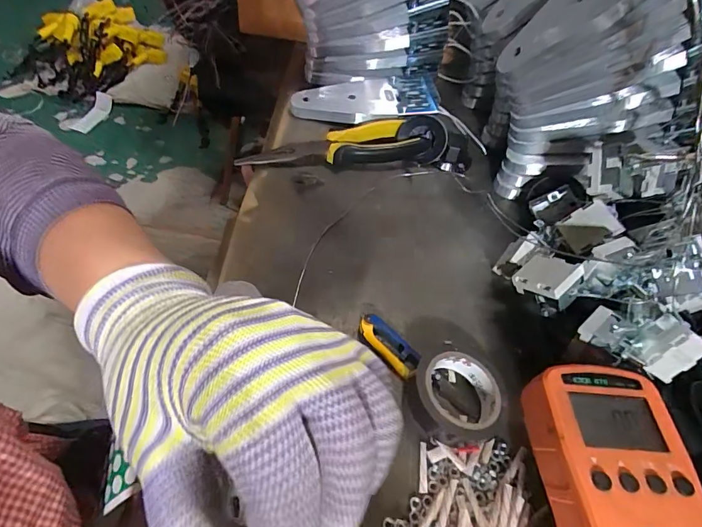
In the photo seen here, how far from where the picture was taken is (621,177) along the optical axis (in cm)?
30.6

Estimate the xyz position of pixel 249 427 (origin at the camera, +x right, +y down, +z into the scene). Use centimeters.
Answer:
(-2.8, 4.5, 11.1)

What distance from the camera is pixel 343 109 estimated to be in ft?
1.464

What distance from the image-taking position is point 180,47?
1686mm

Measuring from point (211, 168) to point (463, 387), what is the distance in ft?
4.514

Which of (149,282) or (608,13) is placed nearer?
(149,282)

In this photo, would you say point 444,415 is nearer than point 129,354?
No

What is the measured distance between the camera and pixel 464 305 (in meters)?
0.328

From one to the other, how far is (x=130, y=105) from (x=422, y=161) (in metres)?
1.558

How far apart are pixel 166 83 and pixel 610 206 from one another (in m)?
1.760

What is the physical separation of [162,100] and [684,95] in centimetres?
169.1

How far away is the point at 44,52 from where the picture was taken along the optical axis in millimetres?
1572

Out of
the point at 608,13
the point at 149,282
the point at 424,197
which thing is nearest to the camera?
the point at 149,282

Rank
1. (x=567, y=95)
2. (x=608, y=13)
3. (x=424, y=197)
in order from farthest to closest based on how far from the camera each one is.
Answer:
(x=424, y=197), (x=567, y=95), (x=608, y=13)

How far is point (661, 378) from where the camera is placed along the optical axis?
10.94 inches

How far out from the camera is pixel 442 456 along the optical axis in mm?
255

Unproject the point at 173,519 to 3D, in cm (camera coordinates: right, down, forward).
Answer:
(-5.5, 7.9, 12.3)

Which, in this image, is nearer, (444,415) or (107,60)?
(444,415)

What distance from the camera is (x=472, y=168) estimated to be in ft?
1.424

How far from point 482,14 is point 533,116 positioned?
5.34 inches

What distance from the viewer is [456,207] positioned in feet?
1.303

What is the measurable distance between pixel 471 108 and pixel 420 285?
0.295m

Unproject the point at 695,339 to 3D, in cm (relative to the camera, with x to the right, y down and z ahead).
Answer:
(20.9, 4.7, 25.9)
